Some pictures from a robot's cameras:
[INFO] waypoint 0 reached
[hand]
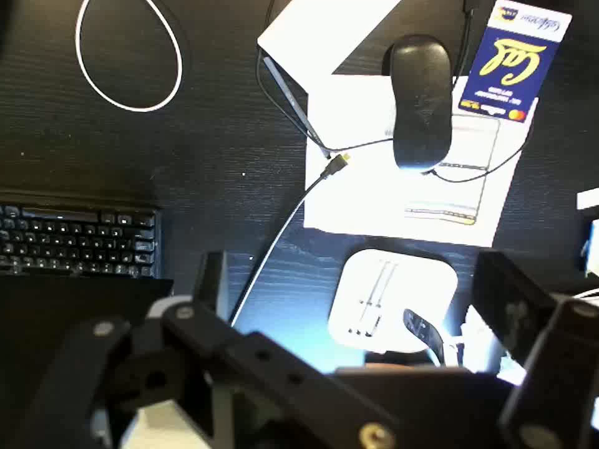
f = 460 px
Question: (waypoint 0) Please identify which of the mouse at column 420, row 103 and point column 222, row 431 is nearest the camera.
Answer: point column 222, row 431

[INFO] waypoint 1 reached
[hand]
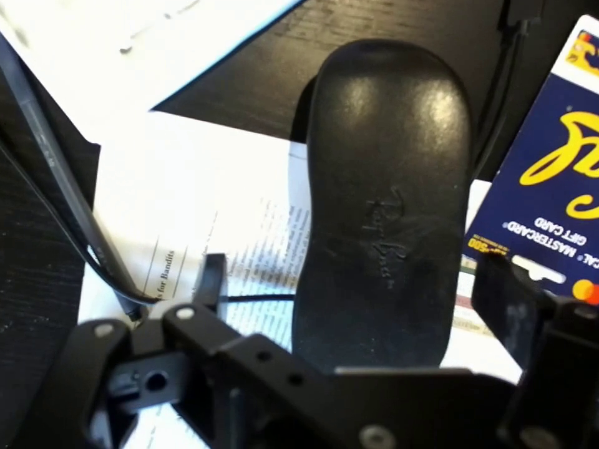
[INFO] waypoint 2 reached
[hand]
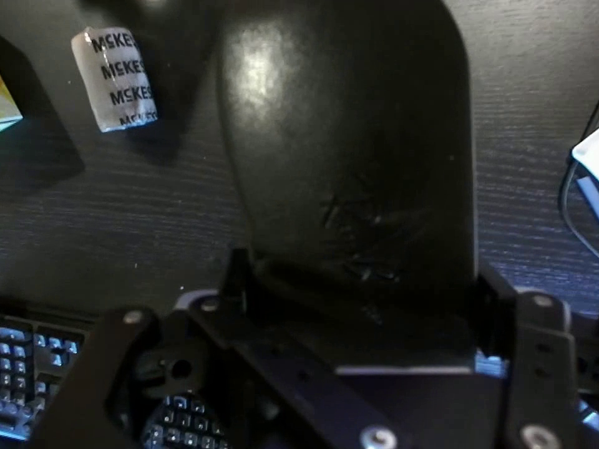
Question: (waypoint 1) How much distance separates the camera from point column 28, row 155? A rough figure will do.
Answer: 22 cm

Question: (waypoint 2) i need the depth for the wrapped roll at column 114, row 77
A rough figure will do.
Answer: 36 cm

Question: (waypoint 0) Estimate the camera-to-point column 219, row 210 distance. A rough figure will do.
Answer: 66 cm

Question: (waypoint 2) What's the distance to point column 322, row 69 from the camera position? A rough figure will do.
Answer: 12 cm

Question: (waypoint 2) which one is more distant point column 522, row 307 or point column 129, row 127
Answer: point column 129, row 127

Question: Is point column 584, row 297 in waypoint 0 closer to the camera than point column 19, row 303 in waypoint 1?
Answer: no

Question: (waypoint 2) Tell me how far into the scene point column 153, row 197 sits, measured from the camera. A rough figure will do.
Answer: 43 cm

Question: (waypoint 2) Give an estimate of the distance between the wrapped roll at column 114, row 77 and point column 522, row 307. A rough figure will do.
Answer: 34 cm

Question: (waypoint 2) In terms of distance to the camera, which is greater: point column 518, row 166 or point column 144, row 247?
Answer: point column 144, row 247

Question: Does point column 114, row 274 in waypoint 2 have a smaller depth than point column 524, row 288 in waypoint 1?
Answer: no

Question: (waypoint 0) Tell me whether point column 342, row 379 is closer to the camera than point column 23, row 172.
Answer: yes

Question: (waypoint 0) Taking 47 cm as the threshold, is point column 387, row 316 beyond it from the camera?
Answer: yes

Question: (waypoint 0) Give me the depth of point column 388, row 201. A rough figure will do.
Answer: 67 cm

